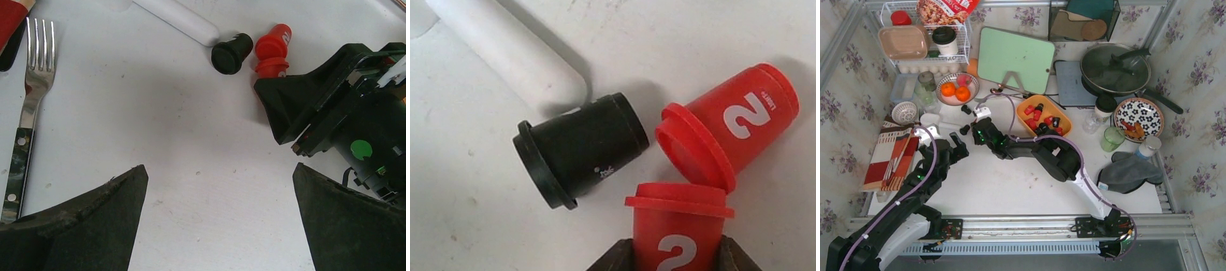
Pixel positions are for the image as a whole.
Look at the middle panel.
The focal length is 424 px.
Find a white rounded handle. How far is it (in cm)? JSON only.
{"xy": [502, 36], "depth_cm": 18.0}
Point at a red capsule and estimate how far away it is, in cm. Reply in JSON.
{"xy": [673, 263], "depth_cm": 12.9}
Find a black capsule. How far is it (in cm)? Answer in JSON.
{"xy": [582, 149], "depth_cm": 14.4}
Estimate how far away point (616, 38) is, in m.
0.183
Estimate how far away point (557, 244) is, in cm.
16.6
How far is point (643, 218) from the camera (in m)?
0.131
